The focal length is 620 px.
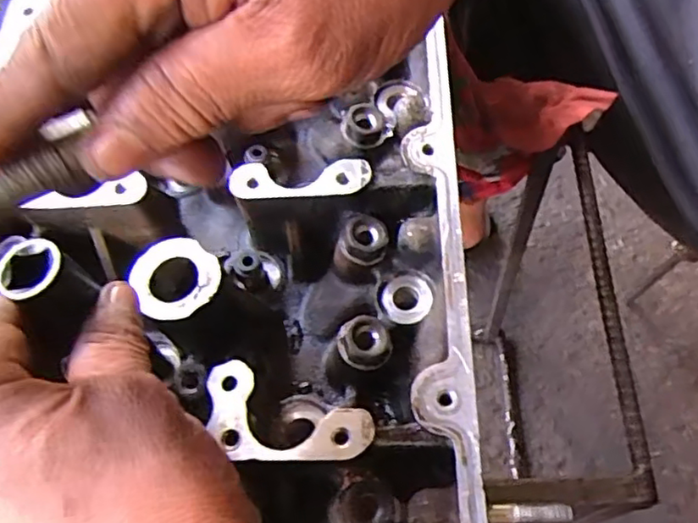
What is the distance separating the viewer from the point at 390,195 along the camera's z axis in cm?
26.2

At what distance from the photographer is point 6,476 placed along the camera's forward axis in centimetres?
14.7

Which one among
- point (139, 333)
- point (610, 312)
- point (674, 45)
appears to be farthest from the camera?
point (674, 45)

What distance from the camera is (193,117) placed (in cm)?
15.9

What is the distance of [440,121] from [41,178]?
16.0 centimetres

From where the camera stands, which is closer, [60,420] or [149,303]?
[60,420]

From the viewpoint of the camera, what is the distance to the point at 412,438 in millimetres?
210

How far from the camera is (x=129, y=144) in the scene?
16.1 cm

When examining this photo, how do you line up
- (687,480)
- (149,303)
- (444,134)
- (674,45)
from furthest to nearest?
(687,480) → (674,45) → (444,134) → (149,303)

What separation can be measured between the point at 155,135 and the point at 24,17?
0.721ft

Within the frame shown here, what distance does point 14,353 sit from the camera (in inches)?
7.14

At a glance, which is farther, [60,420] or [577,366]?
[577,366]

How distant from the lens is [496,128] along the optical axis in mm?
389

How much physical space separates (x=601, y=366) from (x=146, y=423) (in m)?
0.690

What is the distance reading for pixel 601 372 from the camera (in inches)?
29.35

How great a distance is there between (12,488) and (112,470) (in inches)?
0.88

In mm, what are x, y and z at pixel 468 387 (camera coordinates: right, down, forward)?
(41, 43, 213)

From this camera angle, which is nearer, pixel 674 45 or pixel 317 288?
pixel 317 288

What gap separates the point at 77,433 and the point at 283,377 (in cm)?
12.1

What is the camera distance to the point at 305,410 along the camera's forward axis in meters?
0.254

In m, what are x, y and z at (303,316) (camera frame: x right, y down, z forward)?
(-0.020, 0.025, 0.281)

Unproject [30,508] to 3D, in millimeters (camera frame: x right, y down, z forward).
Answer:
(-74, 57, 144)

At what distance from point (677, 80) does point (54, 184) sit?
377mm
